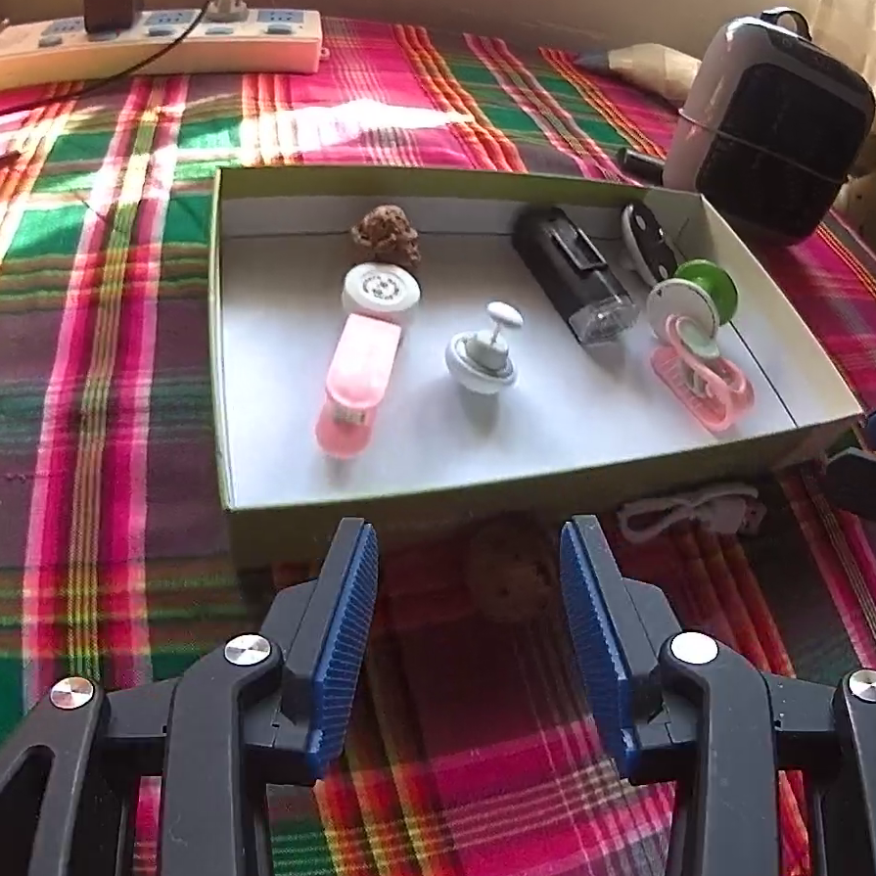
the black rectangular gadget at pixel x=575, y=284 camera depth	24.1 cm
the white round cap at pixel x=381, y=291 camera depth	20.7 cm
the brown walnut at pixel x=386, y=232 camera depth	21.6 cm
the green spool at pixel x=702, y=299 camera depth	23.4 cm
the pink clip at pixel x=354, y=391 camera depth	16.8 cm
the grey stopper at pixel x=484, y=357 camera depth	20.1 cm
